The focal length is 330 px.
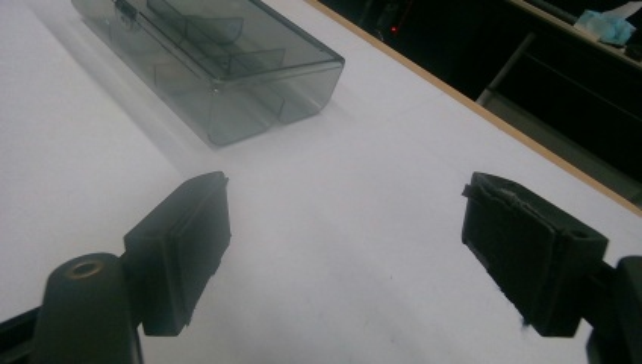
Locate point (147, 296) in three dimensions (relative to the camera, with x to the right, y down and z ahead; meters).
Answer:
(-0.034, 0.023, 0.065)

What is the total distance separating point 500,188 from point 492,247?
15 millimetres

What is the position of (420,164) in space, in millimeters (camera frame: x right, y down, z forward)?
(84, -14, 277)

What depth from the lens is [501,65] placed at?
144.2cm

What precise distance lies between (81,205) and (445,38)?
1.775 metres

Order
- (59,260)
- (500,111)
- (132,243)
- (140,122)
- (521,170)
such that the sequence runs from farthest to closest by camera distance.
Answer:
(500,111)
(521,170)
(140,122)
(59,260)
(132,243)

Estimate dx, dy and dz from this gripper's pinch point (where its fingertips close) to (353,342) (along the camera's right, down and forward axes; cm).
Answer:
(0.6, 6.6, 3.6)

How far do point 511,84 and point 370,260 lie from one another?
157.6 cm

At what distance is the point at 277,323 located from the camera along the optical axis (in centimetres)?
14.4

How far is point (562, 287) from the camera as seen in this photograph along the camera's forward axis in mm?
66

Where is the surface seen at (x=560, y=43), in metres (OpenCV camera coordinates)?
(0.653, -0.375, 0.885)

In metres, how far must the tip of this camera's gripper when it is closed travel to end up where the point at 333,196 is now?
0.102

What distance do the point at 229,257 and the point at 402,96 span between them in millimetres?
282

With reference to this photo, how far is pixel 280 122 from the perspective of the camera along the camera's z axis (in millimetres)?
245

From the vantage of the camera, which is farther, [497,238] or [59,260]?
[59,260]

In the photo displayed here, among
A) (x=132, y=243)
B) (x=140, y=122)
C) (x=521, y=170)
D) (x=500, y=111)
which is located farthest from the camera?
(x=500, y=111)

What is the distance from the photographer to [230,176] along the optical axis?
198 mm

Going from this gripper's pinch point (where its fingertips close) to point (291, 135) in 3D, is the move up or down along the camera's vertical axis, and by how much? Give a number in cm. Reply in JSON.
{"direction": "up", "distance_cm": 4.1}

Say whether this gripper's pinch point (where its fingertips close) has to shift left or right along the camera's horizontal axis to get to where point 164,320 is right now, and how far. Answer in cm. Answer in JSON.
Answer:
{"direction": "left", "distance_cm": 4.0}

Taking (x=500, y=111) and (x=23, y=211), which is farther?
(x=500, y=111)

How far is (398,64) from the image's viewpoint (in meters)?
0.440

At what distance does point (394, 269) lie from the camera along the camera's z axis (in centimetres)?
18.7

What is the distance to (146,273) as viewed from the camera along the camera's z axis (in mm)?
64

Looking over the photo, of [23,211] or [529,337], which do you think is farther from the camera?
[529,337]

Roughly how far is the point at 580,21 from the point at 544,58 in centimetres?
34.1

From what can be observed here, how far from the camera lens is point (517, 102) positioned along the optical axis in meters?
1.463

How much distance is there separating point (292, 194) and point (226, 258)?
61 mm
